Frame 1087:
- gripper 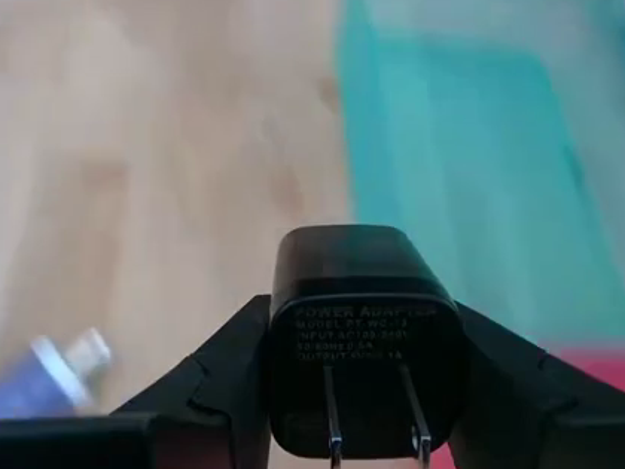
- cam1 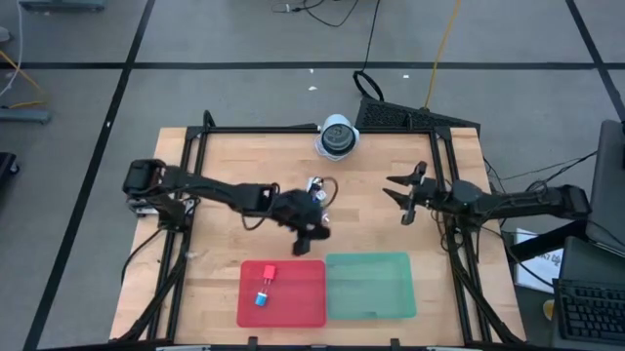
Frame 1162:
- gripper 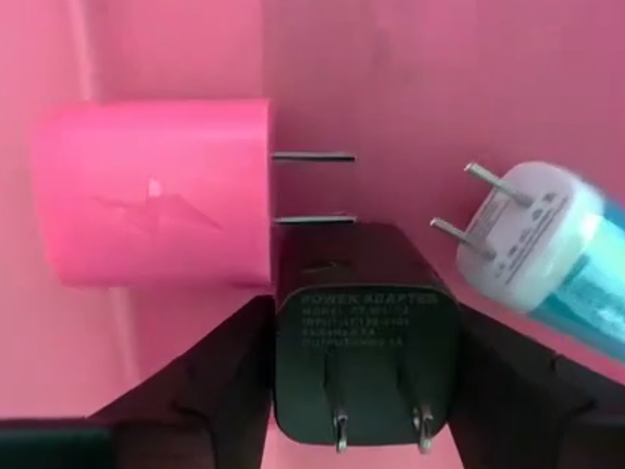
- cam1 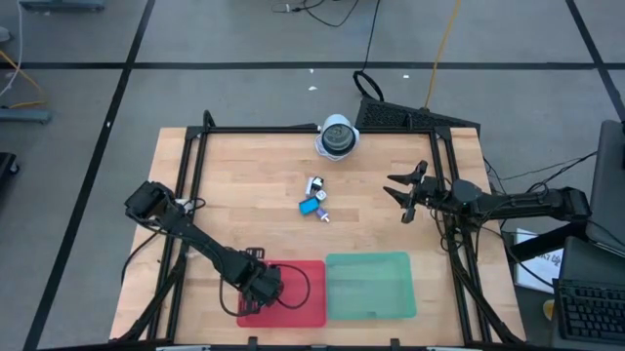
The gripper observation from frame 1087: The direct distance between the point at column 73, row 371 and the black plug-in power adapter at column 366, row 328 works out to 16 centimeters.
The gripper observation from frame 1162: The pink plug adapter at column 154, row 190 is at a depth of 8 centimeters.
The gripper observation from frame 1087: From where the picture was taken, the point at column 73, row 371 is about 19 centimeters away.
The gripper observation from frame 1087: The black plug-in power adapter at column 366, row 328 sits 8 centimeters from the camera.
